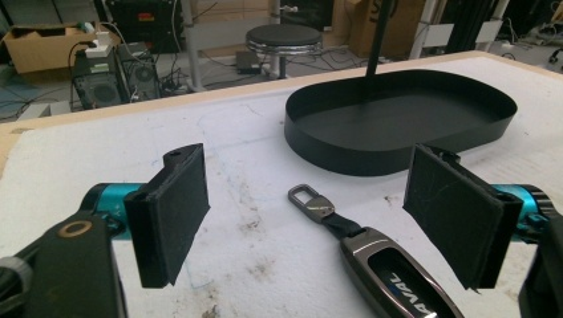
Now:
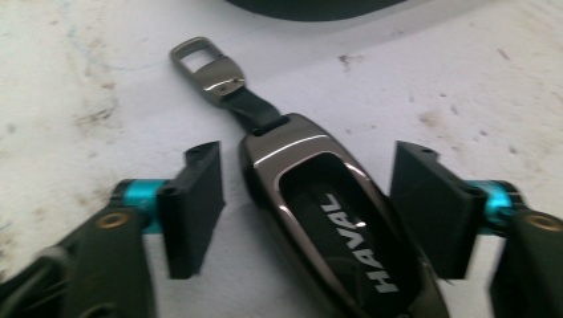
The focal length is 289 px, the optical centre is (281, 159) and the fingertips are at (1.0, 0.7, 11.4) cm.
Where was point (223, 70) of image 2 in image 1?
[322, 203]
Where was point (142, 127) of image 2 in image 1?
[277, 233]
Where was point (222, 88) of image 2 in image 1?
[323, 212]
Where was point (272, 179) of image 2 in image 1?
[364, 259]
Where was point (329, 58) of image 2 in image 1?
[378, 198]
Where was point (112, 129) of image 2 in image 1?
[260, 232]
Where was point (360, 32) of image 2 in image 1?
[393, 183]
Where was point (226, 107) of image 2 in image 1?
[324, 223]
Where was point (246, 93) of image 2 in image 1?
[336, 215]
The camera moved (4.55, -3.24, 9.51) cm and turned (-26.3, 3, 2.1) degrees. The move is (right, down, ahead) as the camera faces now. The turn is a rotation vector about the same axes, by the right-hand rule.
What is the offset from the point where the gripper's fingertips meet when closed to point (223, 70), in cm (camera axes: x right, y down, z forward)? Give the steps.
Same point in image 1: (322, 203)
Lens distortion: small
Corrected for the turn = (322, 203) rotated by (26.3, -3, -2.1) degrees = (307, 66)
Shift in x = 307 - 223 = 84 px
Pixels from centre = 307 - 281 = 26 px
Depth = (focal length * move right - pixels from centre * move ahead) / shift = (289 * 4.55 - 26 * 9.51) / 84 = (1314.95 - 247.26) / 84 = 1067.69 / 84 = 12.7 cm
Right of the camera = (x - centre x) * depth / focal length = (223 - 281) * 12.7 / 289 = -2.5 cm
Down from the camera = (y - centre y) * depth / focal length = (70 - 159) * 12.7 / 289 = -3.9 cm
Offset = (right, down, depth) - fingertips = (-2.5, -3.9, 12.7) - (1.0, 0.7, 11.4) = (-3.5, -4.6, 1.3) cm
Between the fingers? no
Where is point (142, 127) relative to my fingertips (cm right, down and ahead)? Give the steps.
Same point in image 1: (277, 233)
Lens distortion: small
Corrected for the turn = (277, 233) rotated by (26.3, -3, -2.1) degrees = (262, 98)
Shift in x = 262 - 142 = 120 px
Pixels from centre = 262 - 281 = -19 px
Depth = (focal length * move right - pixels from centre * move ahead) / shift = (289 * 4.55 - (-19) * 9.51) / 120 = (1314.95 - (-180.69)) / 120 = 1495.64 / 120 = 12.5 cm
Right of the camera = (x - centre x) * depth / focal length = (142 - 281) * 12.5 / 289 = -6.0 cm
Down from the camera = (y - centre y) * depth / focal length = (127 - 159) * 12.5 / 289 = -1.4 cm
Offset = (right, down, depth) - fingertips = (-6.0, -1.4, 12.5) - (1.0, 0.7, 11.4) = (-7.0, -2.1, 1.1) cm
Between the fingers? no
